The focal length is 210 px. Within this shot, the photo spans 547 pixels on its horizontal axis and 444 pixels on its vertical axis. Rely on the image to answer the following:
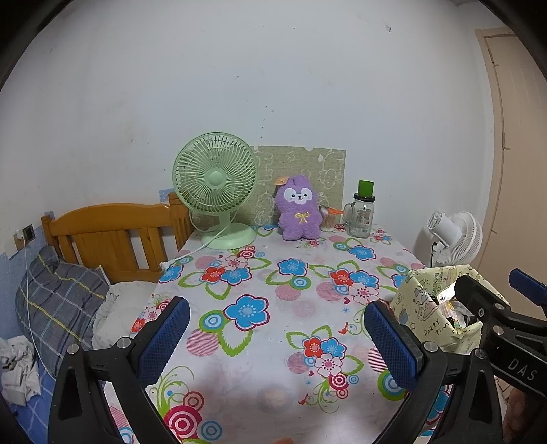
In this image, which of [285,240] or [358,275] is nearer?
[358,275]

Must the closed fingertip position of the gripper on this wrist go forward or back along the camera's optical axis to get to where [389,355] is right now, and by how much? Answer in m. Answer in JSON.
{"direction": "back", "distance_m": 0.057}

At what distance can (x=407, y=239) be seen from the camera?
859 mm

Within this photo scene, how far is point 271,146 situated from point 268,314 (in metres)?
0.541

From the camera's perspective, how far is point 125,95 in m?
0.500

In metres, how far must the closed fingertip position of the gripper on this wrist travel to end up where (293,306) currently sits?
0.271

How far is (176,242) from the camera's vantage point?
720mm

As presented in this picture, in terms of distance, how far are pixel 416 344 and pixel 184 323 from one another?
4.41 inches

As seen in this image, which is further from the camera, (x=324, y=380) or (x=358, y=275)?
(x=358, y=275)

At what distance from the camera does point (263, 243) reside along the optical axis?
0.629 meters

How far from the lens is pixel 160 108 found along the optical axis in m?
0.554

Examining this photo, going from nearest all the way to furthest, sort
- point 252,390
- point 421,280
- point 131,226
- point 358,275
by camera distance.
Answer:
1. point 252,390
2. point 421,280
3. point 358,275
4. point 131,226

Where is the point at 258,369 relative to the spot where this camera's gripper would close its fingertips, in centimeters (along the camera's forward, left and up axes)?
(12.8, 2.4, -15.1)

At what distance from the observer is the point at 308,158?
2.261 ft

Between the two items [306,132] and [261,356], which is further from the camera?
[306,132]

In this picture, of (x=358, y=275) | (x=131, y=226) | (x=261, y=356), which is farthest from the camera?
(x=131, y=226)

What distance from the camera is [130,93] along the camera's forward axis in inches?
19.75

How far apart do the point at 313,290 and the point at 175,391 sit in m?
0.323

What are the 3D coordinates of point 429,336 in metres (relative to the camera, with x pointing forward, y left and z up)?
(0.216, -0.219, -0.140)

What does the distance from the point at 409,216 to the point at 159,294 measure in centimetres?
97.3

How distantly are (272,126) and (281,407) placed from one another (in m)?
0.729

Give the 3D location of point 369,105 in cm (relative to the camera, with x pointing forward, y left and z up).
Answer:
(61.3, -34.7, 49.5)

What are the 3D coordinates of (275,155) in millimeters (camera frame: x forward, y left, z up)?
(678, 1, 281)

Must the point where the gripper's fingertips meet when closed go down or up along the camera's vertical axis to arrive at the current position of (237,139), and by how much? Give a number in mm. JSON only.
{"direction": "up", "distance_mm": 272}

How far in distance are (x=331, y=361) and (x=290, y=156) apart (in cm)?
62.4

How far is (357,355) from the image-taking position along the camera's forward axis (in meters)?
0.271

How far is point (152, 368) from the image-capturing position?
63mm
